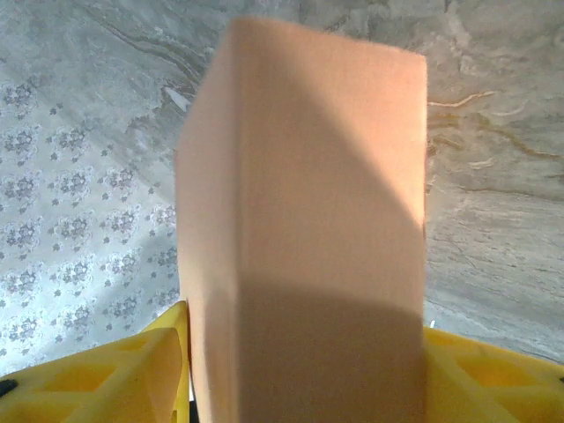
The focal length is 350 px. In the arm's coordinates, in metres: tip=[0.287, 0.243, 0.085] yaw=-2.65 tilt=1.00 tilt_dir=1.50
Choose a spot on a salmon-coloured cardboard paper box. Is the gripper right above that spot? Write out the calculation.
Salmon-coloured cardboard paper box: at (300, 160)
Going straight down, the gripper lands at: (423, 157)
Error right in the picture ≈ -0.017 m
Error up in the picture ≈ 0.044 m
Picture right, in the arm's axes = (cos(yaw), sin(yaw)) = (cos(-2.65), sin(-2.65)) = (-0.882, -0.472)
Picture up, in the arm's axes = (-sin(yaw), cos(yaw)) = (0.472, -0.882)
Move = error right × picture right + error up × picture up = -0.017 × (-0.882, -0.472) + 0.044 × (0.472, -0.882) = (0.036, -0.031) m
Target = tip + move = (0.287, 0.243) + (0.036, -0.031) = (0.323, 0.212) m
Length of the move = √(0.036² + (-0.031)²) = 0.048 m
Lined up (within 0.02 m)? 0.048 ≥ 0.02, so no
